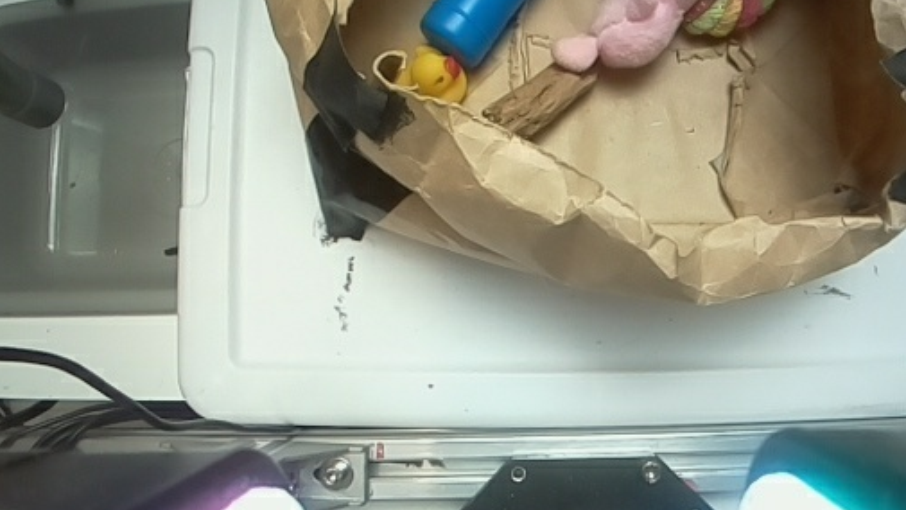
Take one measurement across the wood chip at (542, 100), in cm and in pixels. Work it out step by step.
Real size ≈ 2.2 cm
Opposite edges: (530, 80), (555, 119)
Apparent size = sqrt((555 - 530)^2 + (119 - 80)^2) = 46 px
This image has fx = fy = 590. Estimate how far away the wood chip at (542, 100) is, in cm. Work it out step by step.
Depth = focal length * real size / apparent size = 590 * 2.2 / 46 = 28.2 cm
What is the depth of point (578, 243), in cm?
19.2
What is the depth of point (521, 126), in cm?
27.2
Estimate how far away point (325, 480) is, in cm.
27.9
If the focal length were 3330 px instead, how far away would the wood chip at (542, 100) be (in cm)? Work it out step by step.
Depth = focal length * real size / apparent size = 3330 * 2.2 / 46 = 159.3 cm
